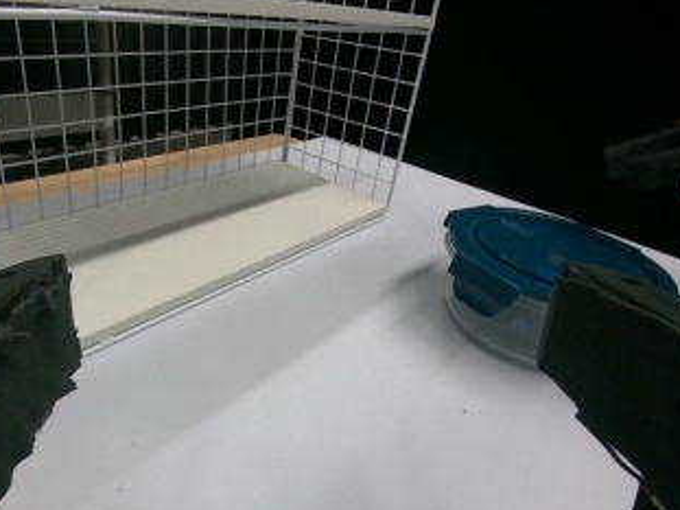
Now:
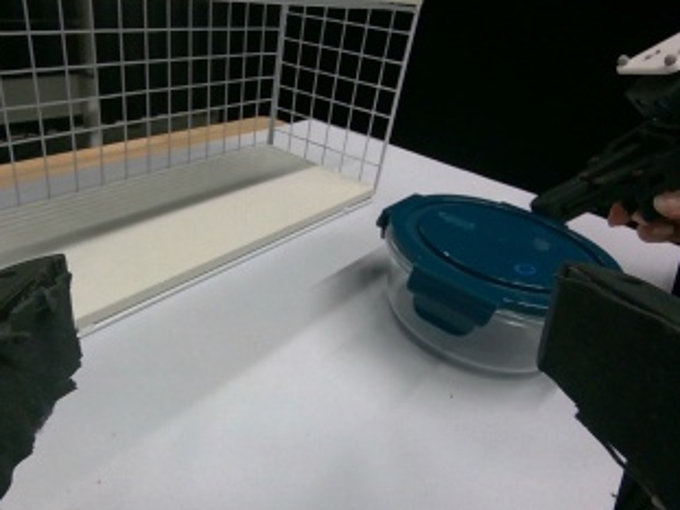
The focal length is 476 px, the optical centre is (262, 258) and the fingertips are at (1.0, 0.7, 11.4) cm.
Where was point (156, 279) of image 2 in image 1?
[174, 292]
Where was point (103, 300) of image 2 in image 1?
[123, 313]
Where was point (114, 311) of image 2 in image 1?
[133, 324]
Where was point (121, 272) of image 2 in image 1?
[140, 286]
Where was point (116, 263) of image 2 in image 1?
[136, 277]
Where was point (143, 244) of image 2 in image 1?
[161, 258]
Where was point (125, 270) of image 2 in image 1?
[144, 283]
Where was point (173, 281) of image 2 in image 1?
[192, 294]
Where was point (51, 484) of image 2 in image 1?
[74, 491]
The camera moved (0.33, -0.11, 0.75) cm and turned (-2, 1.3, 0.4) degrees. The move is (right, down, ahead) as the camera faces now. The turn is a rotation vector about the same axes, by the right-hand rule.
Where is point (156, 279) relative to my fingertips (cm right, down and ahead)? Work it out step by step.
In image 1: (174, 292)
Lens distortion: small
Without the rotation = (174, 292) rotated by (2, -1.3, -0.4) degrees = (163, 276)
Parallax in x = 163 - 156 = 7 px, too small to triangulate
Depth ≈ 32.7 cm
Right of the camera = (x - centre x) · depth / focal length = (156 - 262) · 32.7 / 476 = -7.3 cm
Down from the camera = (y - centre y) · depth / focal length = (279 - 258) · 32.7 / 476 = 1.4 cm
From the fingertips = (right, down, depth) - fingertips = (-7.3, 1.4, 32.7) - (1.0, 0.7, 11.4) = (-8.3, 0.7, 21.3) cm
Would closing now pinch that exact spot? no
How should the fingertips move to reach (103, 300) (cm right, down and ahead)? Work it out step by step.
In image 1: (123, 313)
Lens distortion: small, but the shift is too small to rely on once the turn is undone
Depth ≈ 30.0 cm
Right of the camera = (x - centre x) · depth / focal length = (103 - 262) · 30.0 / 476 = -10.0 cm
Down from the camera = (y - centre y) · depth / focal length = (300 - 258) · 30.0 / 476 = 2.6 cm
From the fingertips = (right, down, depth) - fingertips = (-10.0, 2.6, 30.0) - (1.0, 0.7, 11.4) = (-11.0, 1.9, 18.6) cm
Would closing now pinch that exact spot? no
